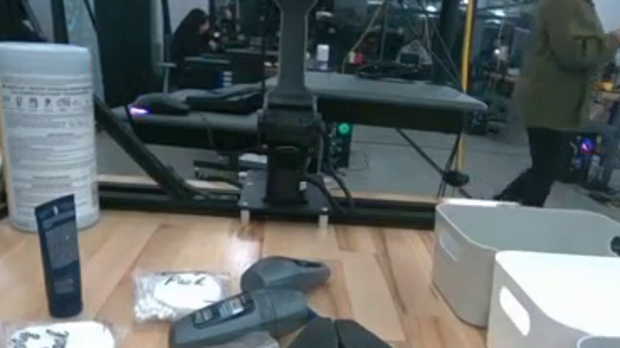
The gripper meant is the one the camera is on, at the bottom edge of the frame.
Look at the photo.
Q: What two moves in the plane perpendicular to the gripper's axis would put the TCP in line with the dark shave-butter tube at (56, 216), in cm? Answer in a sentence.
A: The in-plane displacement from the gripper axis to the dark shave-butter tube at (56, 216) amounts to 20.1 centimeters to the left and 7.7 centimeters down.
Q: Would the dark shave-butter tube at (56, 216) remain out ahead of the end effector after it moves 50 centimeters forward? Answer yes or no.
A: no
